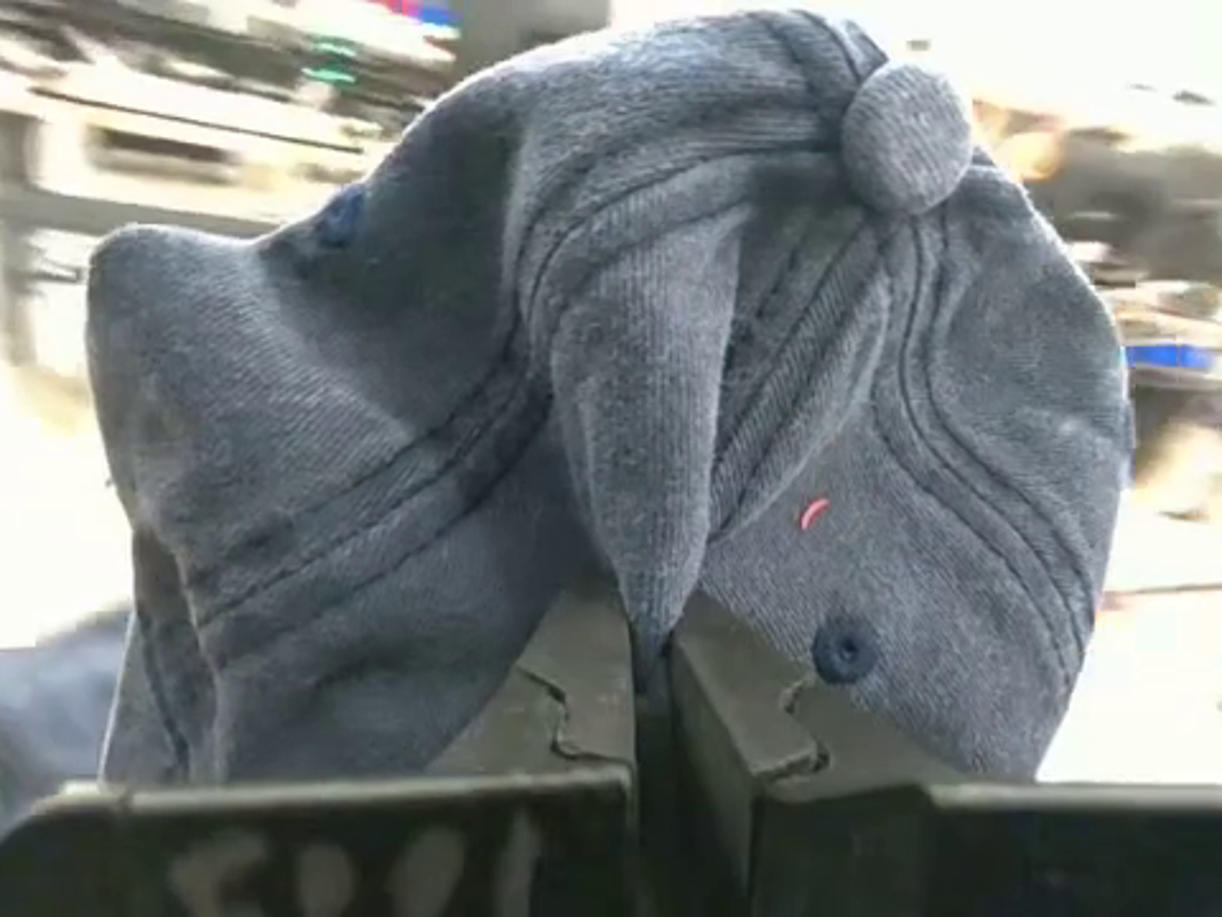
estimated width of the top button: 1.9 centimeters
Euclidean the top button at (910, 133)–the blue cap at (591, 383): 5.3 centimeters
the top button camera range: 10.6 centimeters
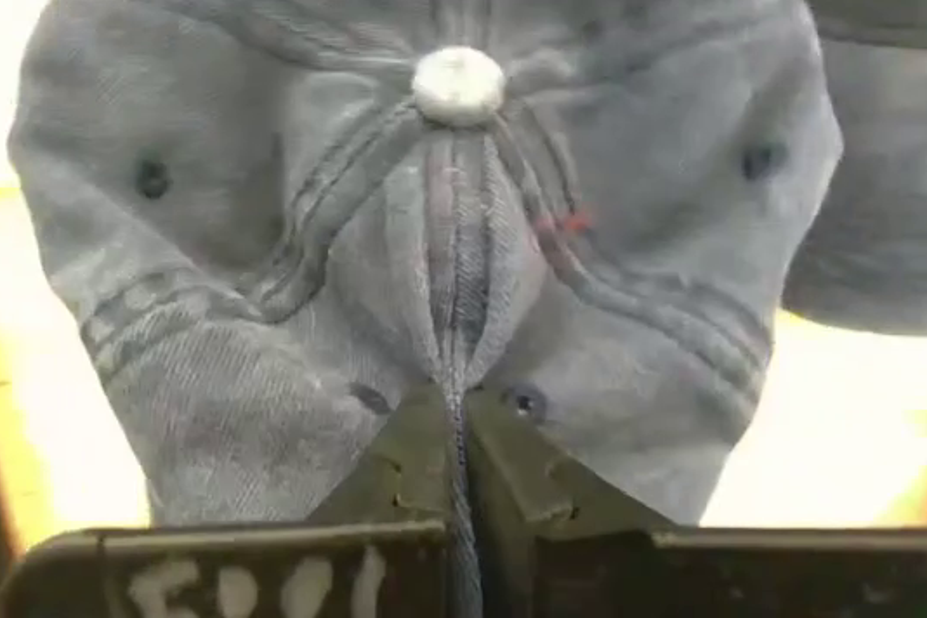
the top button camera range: 12.3 centimeters
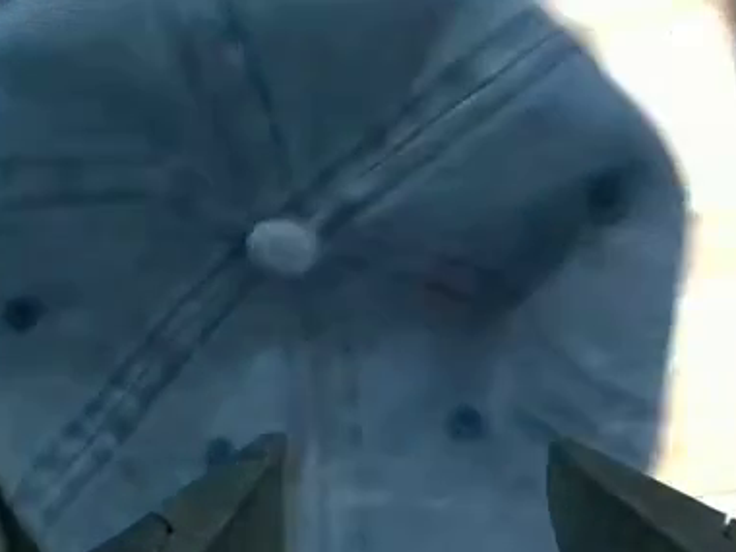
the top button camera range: 15.0 centimeters
